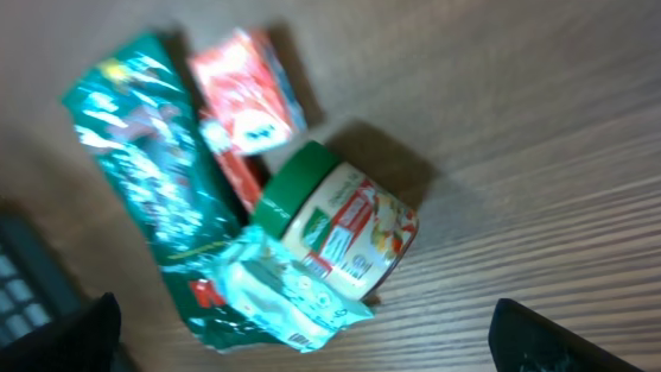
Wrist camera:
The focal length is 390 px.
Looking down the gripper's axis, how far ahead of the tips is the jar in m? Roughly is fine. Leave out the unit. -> 0.11
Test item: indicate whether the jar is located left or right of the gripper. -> right
